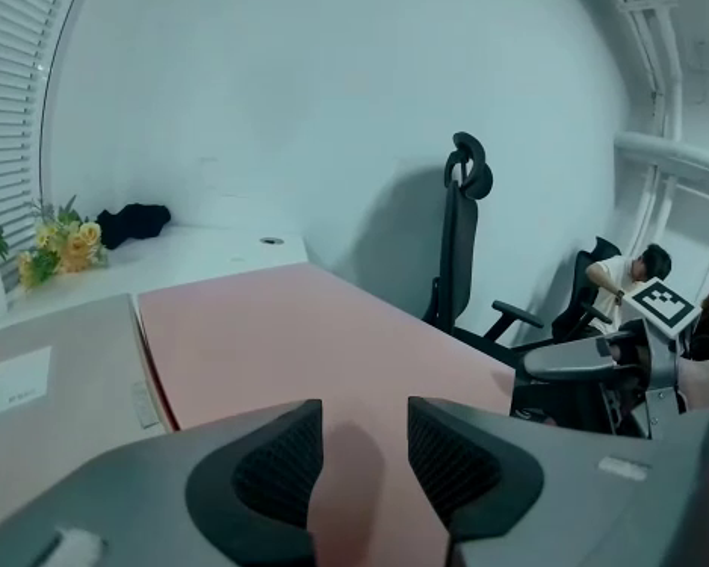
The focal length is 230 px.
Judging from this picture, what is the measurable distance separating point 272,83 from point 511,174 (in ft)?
3.397

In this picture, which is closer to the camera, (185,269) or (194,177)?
(185,269)

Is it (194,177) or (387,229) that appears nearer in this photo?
(194,177)

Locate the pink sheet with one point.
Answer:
(295, 340)

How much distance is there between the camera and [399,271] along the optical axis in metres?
0.916

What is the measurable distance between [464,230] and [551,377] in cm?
54.4

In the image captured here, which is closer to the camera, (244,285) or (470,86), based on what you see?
(244,285)

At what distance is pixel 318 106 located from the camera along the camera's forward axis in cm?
58.0

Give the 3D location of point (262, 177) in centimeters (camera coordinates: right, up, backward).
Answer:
(-27.9, 31.7, -62.9)

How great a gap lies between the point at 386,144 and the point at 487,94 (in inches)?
20.57

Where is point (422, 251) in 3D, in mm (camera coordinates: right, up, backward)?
(278, 132, -903)

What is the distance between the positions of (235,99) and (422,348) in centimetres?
77.0

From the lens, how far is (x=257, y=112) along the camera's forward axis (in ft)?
1.777

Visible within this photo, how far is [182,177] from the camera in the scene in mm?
555

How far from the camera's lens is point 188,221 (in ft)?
2.014

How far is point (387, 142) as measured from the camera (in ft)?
2.246

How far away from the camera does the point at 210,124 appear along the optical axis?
0.518 meters

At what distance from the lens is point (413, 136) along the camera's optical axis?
69.5 centimetres
